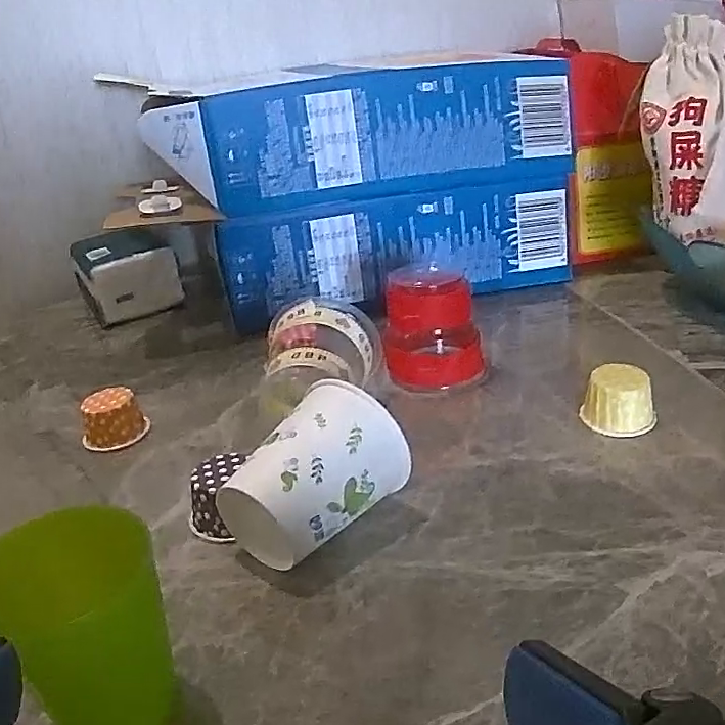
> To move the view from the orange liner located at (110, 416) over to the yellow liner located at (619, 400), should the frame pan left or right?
right
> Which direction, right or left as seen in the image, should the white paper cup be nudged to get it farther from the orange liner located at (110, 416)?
right
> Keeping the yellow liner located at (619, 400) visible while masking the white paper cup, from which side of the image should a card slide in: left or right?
left
